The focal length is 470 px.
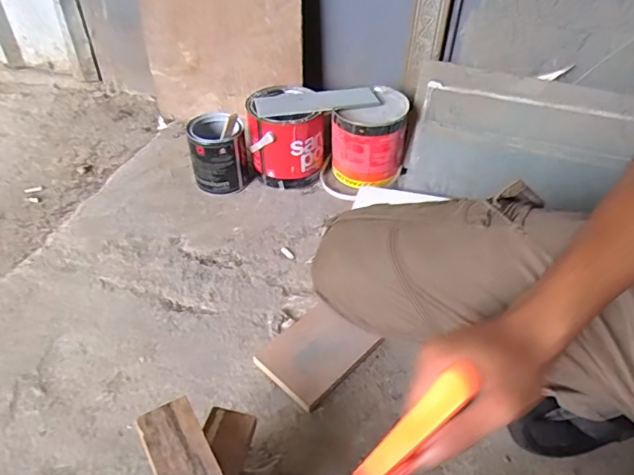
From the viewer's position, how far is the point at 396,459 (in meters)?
0.306

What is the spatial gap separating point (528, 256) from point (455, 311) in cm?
8.5

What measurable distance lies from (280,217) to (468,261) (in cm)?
53.3

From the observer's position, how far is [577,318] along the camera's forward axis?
12.85 inches

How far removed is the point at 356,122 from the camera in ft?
2.947

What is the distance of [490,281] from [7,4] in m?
1.302

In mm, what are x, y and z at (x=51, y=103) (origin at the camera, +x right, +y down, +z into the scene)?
(-678, -345, 1255)

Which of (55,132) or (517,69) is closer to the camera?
(517,69)

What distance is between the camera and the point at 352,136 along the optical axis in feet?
2.959

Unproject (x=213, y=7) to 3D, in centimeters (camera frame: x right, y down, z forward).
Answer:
(-23.3, -52.6, 108.7)

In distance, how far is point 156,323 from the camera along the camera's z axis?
0.724 meters

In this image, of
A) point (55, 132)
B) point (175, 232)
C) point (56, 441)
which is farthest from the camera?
point (55, 132)

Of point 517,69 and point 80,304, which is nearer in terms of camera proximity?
point 80,304

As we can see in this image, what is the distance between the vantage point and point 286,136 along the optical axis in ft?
2.918

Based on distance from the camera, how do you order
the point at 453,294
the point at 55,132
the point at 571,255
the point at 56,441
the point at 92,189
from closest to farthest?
1. the point at 571,255
2. the point at 453,294
3. the point at 56,441
4. the point at 92,189
5. the point at 55,132

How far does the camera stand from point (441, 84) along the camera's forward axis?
935 mm

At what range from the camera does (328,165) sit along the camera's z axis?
3.329 feet

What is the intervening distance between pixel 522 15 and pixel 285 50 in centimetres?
48.5

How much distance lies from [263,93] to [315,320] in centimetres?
49.7

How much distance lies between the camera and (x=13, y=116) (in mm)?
1191

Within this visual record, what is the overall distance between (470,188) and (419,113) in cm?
19.0

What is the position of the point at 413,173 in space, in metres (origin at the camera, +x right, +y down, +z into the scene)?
(0.199, -0.132, 0.948)

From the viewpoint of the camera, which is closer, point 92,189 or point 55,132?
point 92,189
